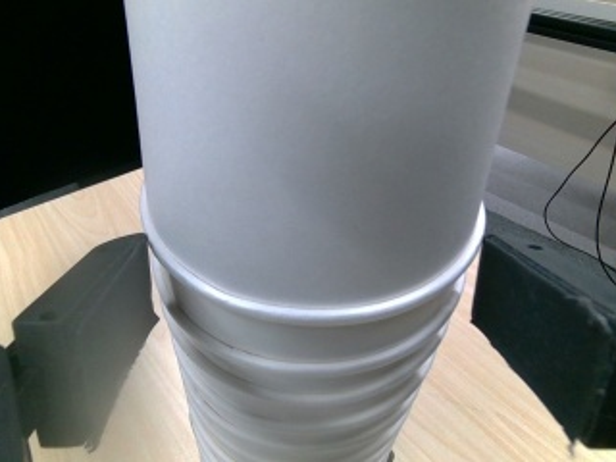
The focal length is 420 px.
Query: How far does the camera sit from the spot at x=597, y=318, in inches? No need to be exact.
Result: 3
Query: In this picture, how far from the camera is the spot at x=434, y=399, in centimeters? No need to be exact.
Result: 35
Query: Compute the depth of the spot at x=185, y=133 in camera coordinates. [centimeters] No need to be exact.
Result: 6
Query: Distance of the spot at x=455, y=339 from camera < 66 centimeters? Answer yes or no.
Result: yes
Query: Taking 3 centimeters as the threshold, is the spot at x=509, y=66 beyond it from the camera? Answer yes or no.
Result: yes
